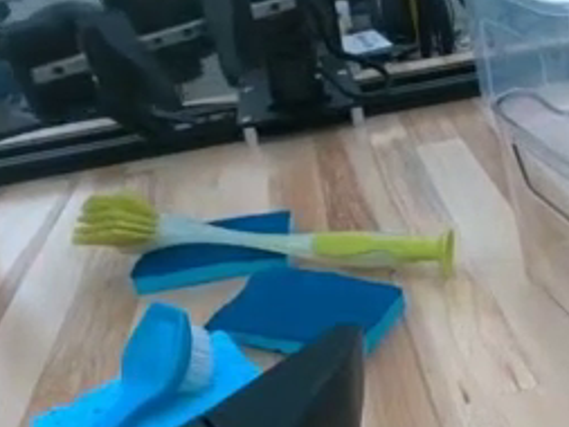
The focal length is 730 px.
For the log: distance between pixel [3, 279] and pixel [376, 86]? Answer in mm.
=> 370
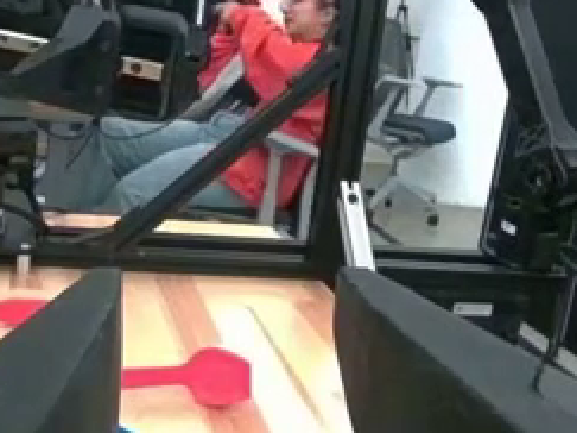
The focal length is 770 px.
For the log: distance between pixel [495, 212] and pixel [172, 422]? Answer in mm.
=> 535
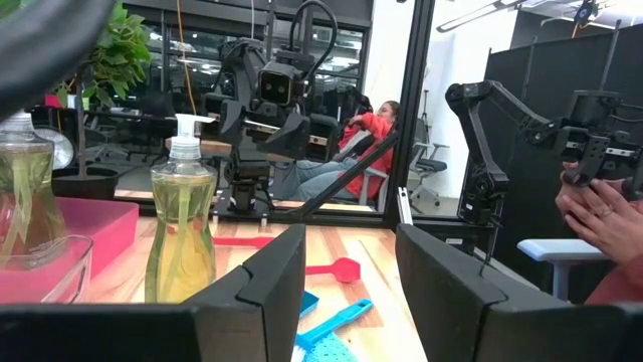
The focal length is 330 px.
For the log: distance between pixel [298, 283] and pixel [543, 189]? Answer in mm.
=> 2495
